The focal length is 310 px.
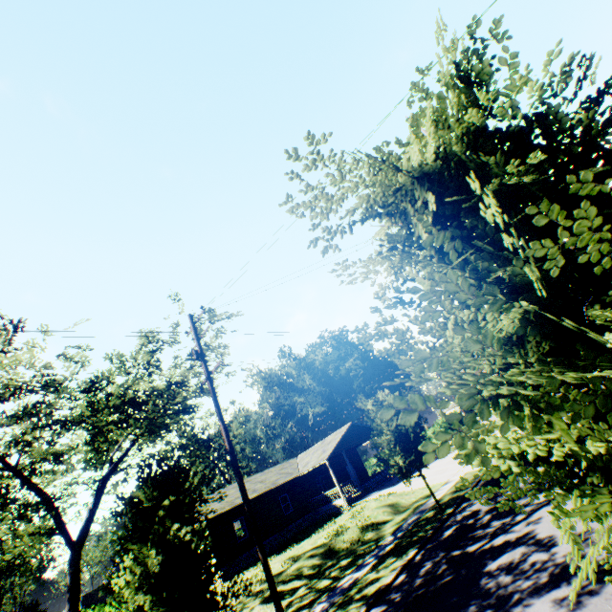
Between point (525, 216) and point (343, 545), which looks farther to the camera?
point (343, 545)

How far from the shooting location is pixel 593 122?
208 centimetres

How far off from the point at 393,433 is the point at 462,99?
16088 millimetres

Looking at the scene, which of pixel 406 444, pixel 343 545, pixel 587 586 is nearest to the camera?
pixel 587 586

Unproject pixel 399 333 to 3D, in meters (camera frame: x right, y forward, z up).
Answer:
(0.91, 3.00, -0.27)

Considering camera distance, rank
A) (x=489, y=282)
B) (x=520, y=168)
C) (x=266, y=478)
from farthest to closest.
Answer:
1. (x=266, y=478)
2. (x=489, y=282)
3. (x=520, y=168)

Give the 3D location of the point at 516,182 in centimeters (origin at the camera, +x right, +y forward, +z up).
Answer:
(131, 190, 77)

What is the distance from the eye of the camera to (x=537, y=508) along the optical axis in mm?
10133

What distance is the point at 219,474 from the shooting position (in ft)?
186

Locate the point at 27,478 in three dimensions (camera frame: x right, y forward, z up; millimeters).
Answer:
(-11351, 12461, -7029)

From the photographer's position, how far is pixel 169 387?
13.5 metres

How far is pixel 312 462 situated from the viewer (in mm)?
30891

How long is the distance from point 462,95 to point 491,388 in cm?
264

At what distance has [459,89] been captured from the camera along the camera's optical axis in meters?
2.47

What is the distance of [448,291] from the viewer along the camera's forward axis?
1.92m

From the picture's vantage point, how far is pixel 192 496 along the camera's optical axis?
9328 mm

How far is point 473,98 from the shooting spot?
238 cm

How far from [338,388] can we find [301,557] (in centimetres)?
6117

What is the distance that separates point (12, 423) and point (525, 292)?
1658cm

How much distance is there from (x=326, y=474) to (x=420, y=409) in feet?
121

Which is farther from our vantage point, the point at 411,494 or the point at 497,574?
the point at 411,494

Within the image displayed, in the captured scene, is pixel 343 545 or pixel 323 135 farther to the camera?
pixel 343 545

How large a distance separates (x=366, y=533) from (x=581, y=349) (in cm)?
2091
